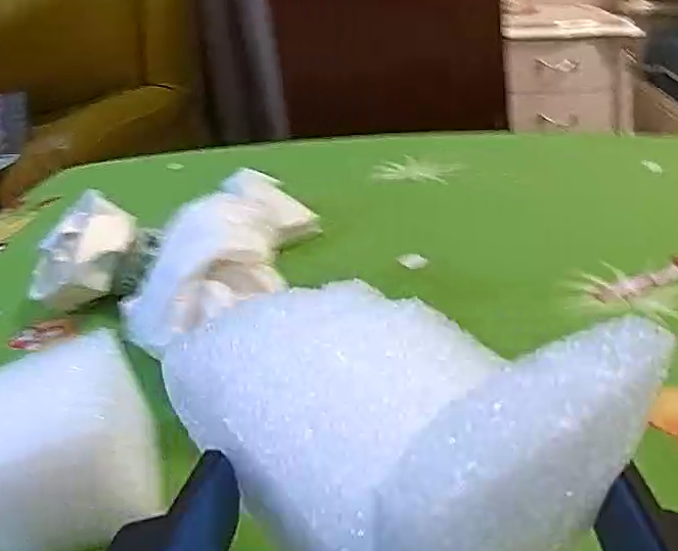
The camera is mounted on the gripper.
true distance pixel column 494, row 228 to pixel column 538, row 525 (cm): 27
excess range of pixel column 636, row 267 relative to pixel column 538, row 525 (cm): 20
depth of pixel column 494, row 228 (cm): 34
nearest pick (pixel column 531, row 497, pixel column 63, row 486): pixel column 531, row 497
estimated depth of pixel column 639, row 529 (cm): 8
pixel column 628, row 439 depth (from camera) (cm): 9
